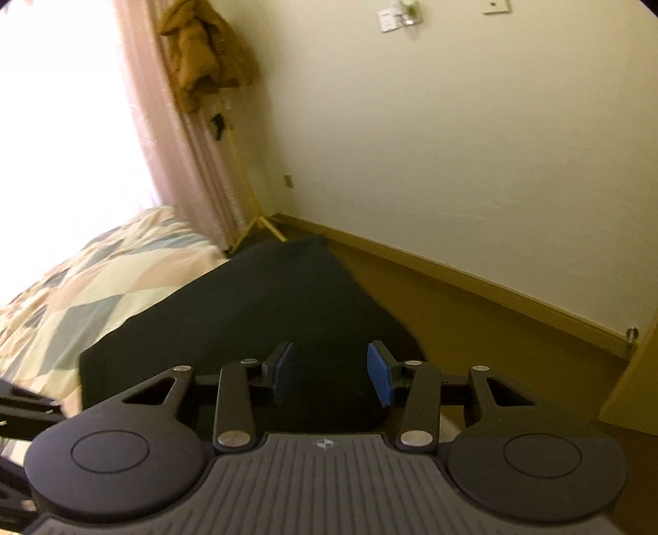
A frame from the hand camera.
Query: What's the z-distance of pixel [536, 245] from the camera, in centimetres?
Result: Roughly 81.1 cm from the viewpoint.
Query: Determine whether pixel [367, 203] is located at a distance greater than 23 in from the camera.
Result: Yes
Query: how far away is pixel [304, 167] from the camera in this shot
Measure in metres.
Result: 1.598 m or so.
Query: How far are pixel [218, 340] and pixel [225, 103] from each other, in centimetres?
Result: approx 176.4 cm
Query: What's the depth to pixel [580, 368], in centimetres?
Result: Maybe 69.4 cm.
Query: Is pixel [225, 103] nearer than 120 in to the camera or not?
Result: Yes
